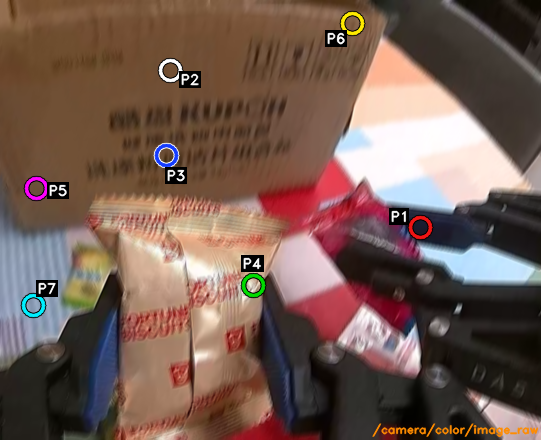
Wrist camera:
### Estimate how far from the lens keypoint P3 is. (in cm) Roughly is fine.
roughly 20 cm

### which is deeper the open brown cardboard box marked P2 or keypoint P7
keypoint P7

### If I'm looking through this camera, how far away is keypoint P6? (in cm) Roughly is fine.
roughly 18 cm

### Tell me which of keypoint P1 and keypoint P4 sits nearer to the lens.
keypoint P4

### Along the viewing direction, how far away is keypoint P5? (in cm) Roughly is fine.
roughly 18 cm

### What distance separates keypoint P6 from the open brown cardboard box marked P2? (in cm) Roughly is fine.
roughly 10 cm

